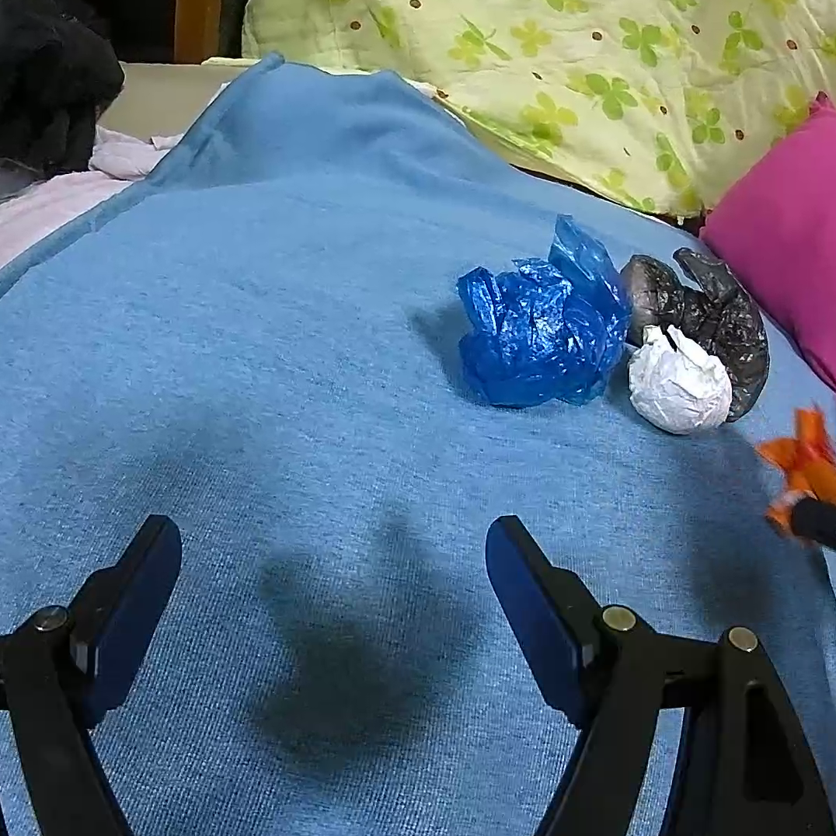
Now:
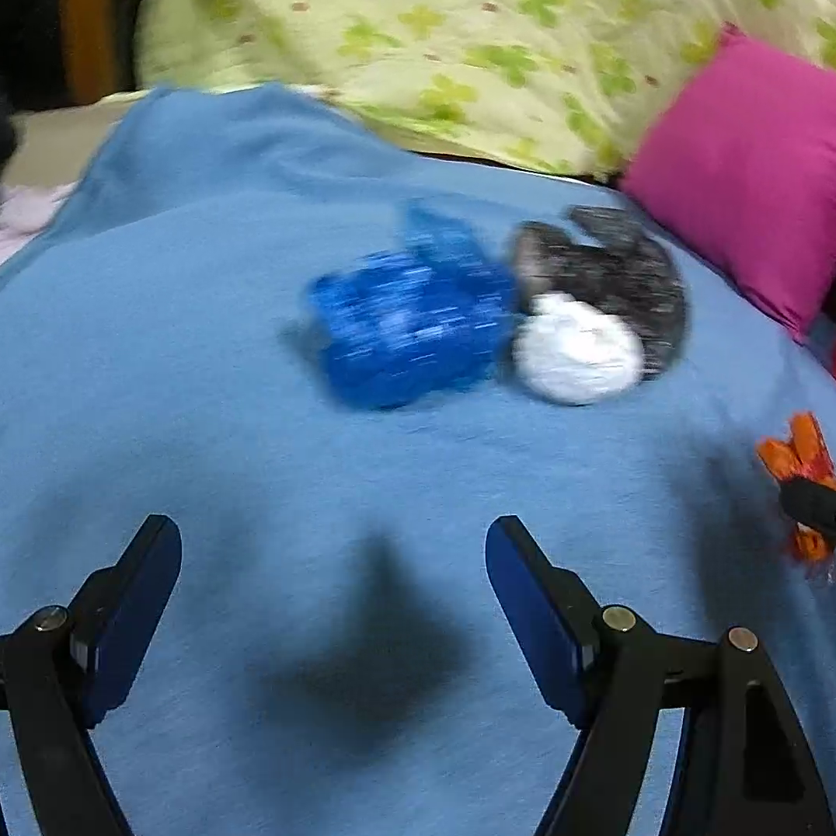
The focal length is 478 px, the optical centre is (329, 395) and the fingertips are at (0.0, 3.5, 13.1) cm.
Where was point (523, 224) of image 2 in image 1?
[639, 257]
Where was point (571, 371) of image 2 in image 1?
[676, 402]
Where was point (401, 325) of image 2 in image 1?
[542, 332]
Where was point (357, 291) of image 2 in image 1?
[507, 292]
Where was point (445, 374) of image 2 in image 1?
[571, 384]
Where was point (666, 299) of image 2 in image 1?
[751, 350]
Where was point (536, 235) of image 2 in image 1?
[647, 268]
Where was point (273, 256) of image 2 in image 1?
[388, 243]
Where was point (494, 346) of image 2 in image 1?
[609, 366]
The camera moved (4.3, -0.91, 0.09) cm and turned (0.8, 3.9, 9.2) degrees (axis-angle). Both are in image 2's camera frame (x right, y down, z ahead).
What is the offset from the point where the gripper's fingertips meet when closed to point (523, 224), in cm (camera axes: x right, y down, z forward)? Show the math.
Match in image 1: (639, 257)
Lens distortion: too large to triangulate
Depth ≈ 26.7 cm
Right of the camera ≈ 12.1 cm
Down from the camera ≈ -10.7 cm
From the fingertips = (right, down, depth) - fingertips = (12.1, -10.7, 26.7) - (0.0, 3.5, 13.1) = (12.1, -14.2, 13.6) cm
Between the fingers? no
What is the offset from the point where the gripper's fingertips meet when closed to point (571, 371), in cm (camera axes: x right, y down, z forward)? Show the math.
Match in image 1: (676, 402)
Lens distortion: too large to triangulate
Depth ≈ 19.3 cm
Right of the camera ≈ 10.7 cm
Down from the camera ≈ -1.1 cm
From the fingertips = (right, down, depth) - fingertips = (10.7, -1.1, 19.3) - (0.0, 3.5, 13.1) = (10.7, -4.6, 6.2) cm
Between the fingers? no
